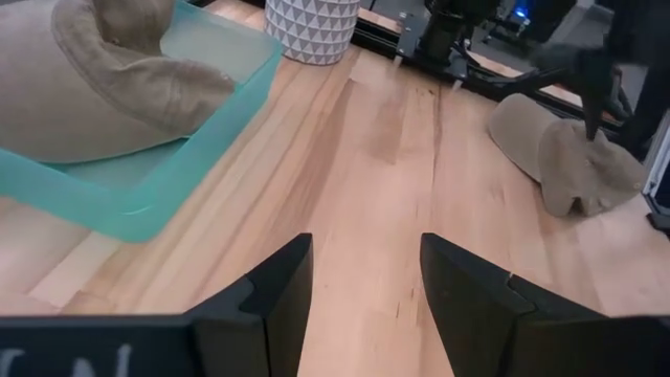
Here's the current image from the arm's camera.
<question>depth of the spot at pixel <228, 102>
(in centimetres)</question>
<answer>~27.4 centimetres</answer>
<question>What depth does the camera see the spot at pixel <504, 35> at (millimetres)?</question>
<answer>~3342 millimetres</answer>
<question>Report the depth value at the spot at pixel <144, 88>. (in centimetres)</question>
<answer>~24.2 centimetres</answer>
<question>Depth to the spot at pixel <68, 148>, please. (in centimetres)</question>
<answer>~22.4 centimetres</answer>
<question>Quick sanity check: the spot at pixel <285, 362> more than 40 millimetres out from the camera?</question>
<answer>Yes</answer>
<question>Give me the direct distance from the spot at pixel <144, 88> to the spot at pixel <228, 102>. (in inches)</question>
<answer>~2.4 inches</answer>
